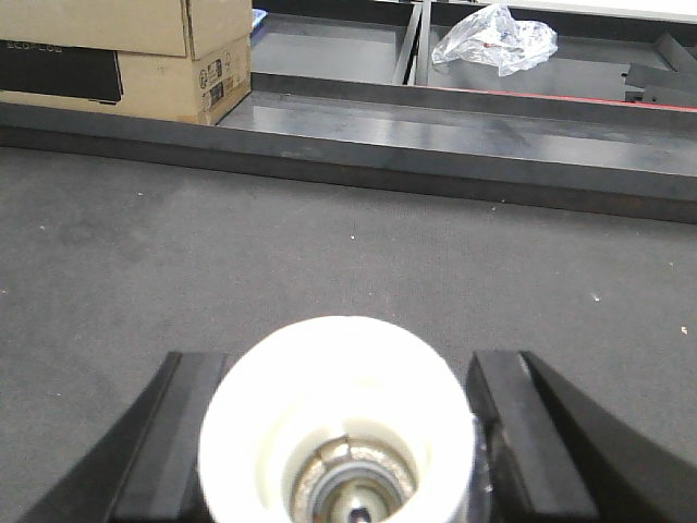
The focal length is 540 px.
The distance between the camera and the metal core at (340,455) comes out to 4.2 inches.
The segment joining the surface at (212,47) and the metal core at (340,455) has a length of 32.1 inches.
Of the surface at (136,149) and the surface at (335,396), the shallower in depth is the surface at (335,396).
